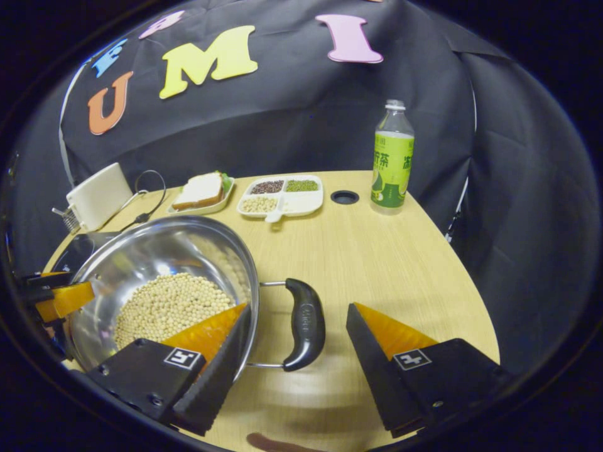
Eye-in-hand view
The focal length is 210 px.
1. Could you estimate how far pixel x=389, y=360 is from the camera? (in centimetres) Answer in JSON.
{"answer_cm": 6.8}
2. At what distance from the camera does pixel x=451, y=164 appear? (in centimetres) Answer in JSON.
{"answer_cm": 56.7}
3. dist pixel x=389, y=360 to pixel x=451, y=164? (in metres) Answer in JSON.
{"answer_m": 0.799}
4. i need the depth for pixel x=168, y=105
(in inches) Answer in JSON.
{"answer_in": 18.0}
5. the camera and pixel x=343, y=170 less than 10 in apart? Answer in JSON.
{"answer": false}
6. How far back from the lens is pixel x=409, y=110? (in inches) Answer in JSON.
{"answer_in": 18.8}
